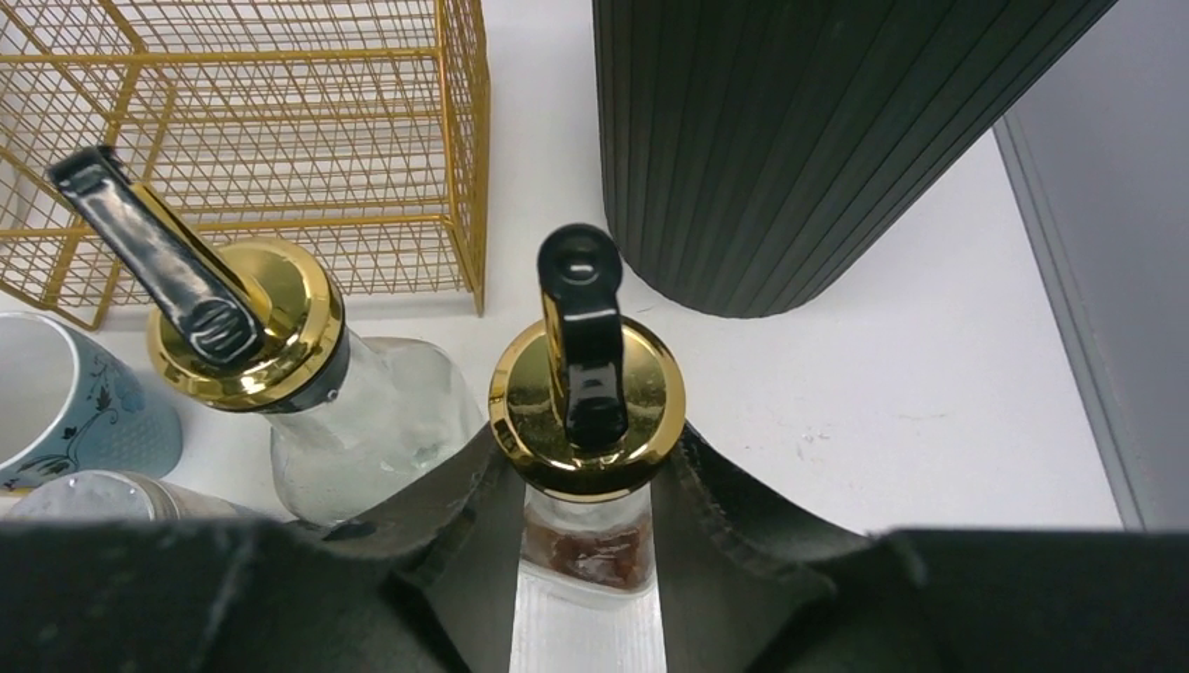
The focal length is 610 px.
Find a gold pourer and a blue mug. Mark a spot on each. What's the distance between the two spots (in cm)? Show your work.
Gold pourer: at (588, 389), depth ≈ 9.1 cm
Blue mug: at (84, 421), depth ≈ 27.5 cm
Offset in the image plane ≈ 23.5 cm
Depth offset = 27.5 - 9.1 = 18.4 cm
Straight-line distance = sqrt(offset in the image plane^2 + depth offset^2) = sqrt(23.5^2 + 18.4^2) = 29.8 cm
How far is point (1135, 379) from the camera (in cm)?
39.1
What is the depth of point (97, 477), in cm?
21.0
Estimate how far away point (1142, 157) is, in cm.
42.3
